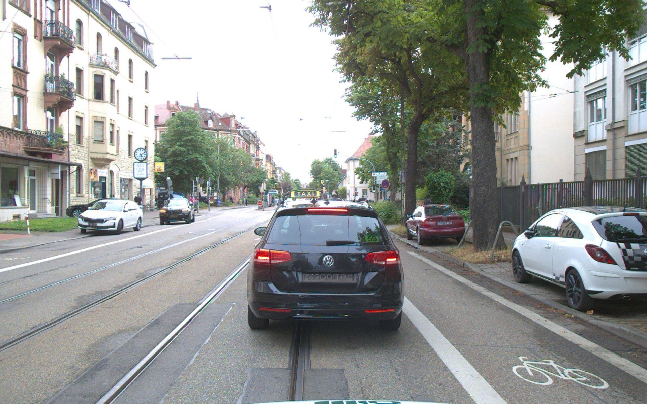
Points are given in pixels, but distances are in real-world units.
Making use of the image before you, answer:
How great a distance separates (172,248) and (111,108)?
30.8m

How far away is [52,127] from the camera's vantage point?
36.9 m

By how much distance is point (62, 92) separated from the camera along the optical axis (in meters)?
37.3

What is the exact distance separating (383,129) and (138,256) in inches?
911

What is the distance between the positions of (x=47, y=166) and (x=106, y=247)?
2110 centimetres

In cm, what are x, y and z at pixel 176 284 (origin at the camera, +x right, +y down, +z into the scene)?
(-269, 145, 960)

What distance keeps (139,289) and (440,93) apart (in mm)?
18976

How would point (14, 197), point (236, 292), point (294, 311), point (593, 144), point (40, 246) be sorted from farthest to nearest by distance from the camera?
1. point (14, 197)
2. point (593, 144)
3. point (40, 246)
4. point (236, 292)
5. point (294, 311)

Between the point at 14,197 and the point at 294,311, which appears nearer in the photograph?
the point at 294,311

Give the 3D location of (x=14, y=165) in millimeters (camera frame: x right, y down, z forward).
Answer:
(-18132, -1859, 31419)

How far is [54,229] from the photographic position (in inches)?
963

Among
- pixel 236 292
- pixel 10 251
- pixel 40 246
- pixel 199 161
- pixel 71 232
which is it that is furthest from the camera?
pixel 199 161

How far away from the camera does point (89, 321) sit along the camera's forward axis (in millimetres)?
6761

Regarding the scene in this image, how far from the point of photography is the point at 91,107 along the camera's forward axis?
138 feet

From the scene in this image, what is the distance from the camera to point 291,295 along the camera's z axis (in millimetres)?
5469

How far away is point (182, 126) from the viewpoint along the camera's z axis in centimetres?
7752

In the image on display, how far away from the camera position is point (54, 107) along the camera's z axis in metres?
36.4

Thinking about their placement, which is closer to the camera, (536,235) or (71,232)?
(536,235)

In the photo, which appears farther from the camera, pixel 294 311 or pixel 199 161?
pixel 199 161

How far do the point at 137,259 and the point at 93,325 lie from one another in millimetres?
7539

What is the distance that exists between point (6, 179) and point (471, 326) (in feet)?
120

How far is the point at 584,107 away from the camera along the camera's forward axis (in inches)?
1159

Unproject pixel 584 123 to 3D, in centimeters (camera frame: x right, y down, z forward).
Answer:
(1384, -388, 2943)
